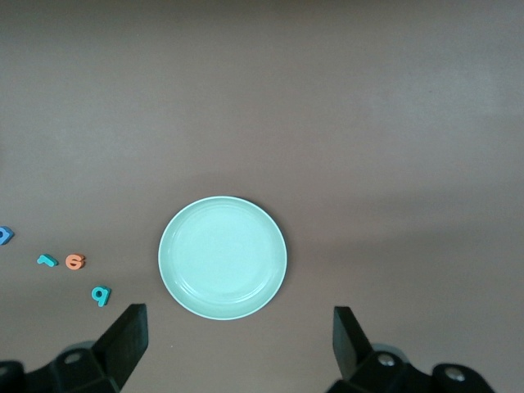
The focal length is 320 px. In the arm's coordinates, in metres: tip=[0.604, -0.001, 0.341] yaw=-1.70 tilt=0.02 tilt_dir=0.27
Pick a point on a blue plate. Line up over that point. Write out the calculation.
Blue plate: at (223, 255)
Spot straight below the gripper: (256, 215)
Gap right in the image ≈ -0.055 m
Gap up in the image ≈ -0.067 m
Image right, in the arm's axes = (cos(yaw), sin(yaw)) = (cos(-1.70), sin(-1.70)) = (-0.129, -0.992)
Image up, in the arm's axes = (-sin(yaw), cos(yaw)) = (0.992, -0.129)
Move = gap right × image right + gap up × image up = -0.055 × (-0.129, -0.992) + (-0.067) × (0.992, -0.129) = (-0.059, 0.063) m
Target = tip + move = (0.604, -0.001) + (-0.059, 0.063) = (0.545, 0.062) m
Length of the move = √((-0.059)² + 0.063²) = 0.086 m
Lined up to begin with (within 0.02 m)? 0.086 ≥ 0.02, so no
